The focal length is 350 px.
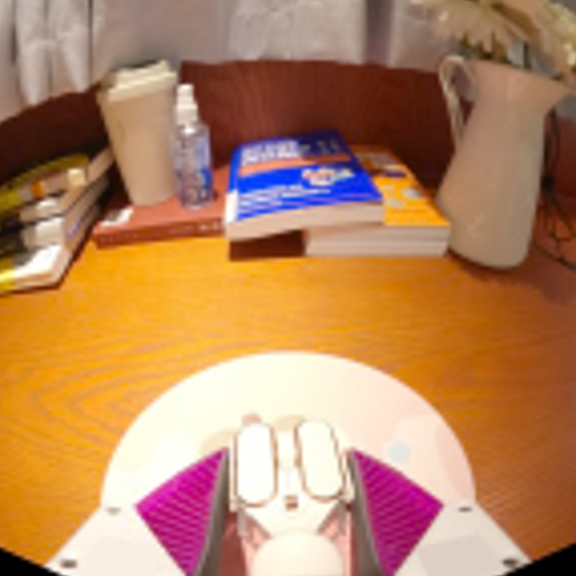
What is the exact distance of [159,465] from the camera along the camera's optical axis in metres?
0.186

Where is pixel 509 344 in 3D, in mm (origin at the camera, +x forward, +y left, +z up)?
(259, -192, -45)

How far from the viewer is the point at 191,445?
19.8 cm

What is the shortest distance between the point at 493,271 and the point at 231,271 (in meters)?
0.272

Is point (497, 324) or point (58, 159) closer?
point (497, 324)

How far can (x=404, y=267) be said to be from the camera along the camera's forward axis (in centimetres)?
33.2

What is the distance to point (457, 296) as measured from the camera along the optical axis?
30.3 centimetres

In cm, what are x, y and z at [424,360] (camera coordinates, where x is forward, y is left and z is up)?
(25.0, -10.4, -5.3)

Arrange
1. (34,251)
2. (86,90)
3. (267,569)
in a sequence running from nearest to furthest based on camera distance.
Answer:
(267,569)
(34,251)
(86,90)

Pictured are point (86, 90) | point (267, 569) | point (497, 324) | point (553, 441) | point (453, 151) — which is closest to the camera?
point (267, 569)

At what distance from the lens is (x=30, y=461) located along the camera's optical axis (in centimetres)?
17.7

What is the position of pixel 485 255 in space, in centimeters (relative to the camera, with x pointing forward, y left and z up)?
(32.5, -20.5, 3.7)

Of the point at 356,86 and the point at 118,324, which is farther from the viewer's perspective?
the point at 356,86

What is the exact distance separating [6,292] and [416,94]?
59.5 centimetres

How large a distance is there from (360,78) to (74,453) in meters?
0.515

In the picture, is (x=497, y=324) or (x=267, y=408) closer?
(x=267, y=408)

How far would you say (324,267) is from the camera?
331 mm

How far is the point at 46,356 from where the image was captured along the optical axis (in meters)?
0.250

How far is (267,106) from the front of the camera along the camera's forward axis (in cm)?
43.0

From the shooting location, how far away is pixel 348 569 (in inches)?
5.46

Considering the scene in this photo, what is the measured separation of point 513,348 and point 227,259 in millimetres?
278

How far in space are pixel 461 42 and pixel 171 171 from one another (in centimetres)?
34.0

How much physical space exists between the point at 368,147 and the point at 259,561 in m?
0.494
